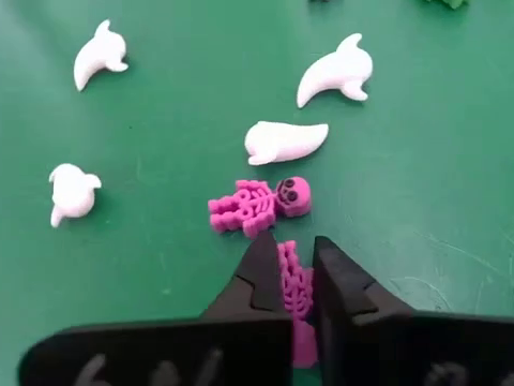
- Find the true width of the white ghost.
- 1.3 centimeters
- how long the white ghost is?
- 2.6 centimeters
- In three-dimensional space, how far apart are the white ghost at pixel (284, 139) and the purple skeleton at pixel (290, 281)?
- 4.6 centimeters
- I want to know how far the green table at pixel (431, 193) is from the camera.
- 10.6 centimeters
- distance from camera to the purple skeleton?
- 10.0 centimeters
